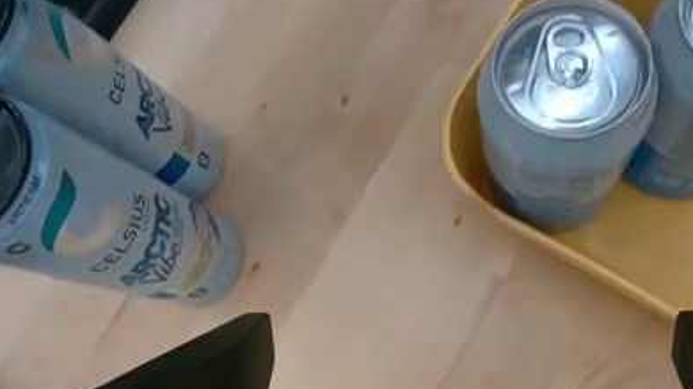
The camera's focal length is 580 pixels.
- To help someone find the silver soda can at pixel (567, 77), should I tell them to look right of the blue-marked can at pixel (6, 192) in the image?
= yes
- With pixel x increasing to the right, is the silver soda can at pixel (567, 77)'s x-coordinate minus the image centre's x negative or positive?
= positive
